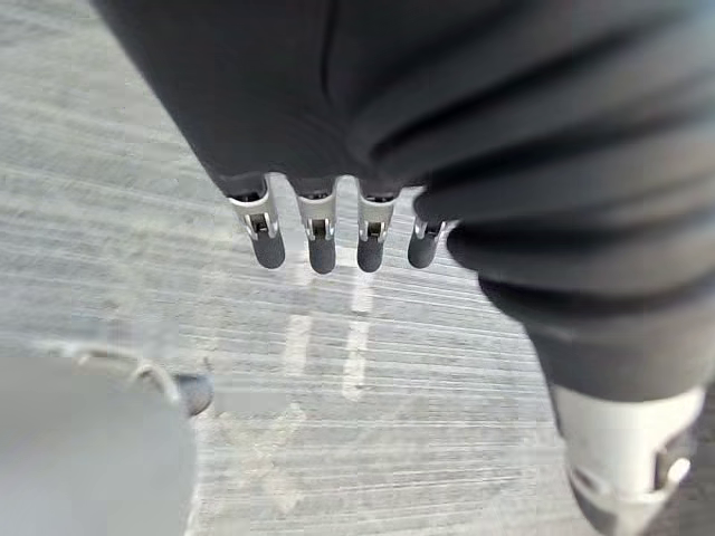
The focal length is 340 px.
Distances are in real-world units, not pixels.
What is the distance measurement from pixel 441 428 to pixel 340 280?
13.17 inches

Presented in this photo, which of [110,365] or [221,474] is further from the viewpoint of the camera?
[221,474]

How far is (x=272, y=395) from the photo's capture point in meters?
0.544

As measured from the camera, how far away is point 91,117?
19.06 inches

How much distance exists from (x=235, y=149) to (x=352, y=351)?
0.529m

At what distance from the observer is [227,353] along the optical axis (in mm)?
524

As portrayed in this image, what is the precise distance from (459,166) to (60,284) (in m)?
0.595

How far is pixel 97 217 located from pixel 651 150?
61.0cm

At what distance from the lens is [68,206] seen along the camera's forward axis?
18.46 inches

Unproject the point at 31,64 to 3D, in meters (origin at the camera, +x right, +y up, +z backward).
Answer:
(-0.477, 0.301, -0.464)

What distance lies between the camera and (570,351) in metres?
0.060

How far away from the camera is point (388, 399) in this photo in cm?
60.8

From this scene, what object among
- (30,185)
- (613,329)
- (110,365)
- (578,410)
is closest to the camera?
(613,329)

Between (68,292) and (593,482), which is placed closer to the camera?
(593,482)

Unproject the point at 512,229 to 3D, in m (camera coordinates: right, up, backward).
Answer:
(0.027, 0.009, -0.064)

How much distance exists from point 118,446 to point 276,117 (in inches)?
6.97

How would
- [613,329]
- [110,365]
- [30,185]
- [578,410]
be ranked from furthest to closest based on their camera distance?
[30,185] > [110,365] > [578,410] > [613,329]

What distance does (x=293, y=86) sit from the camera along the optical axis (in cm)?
6.3

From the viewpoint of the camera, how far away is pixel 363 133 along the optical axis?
0.067m

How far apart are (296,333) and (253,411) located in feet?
0.450

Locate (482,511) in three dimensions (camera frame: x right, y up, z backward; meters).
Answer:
(0.215, -0.448, -0.648)

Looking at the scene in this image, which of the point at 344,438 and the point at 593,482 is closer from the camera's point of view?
the point at 593,482

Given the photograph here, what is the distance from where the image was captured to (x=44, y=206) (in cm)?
45.9
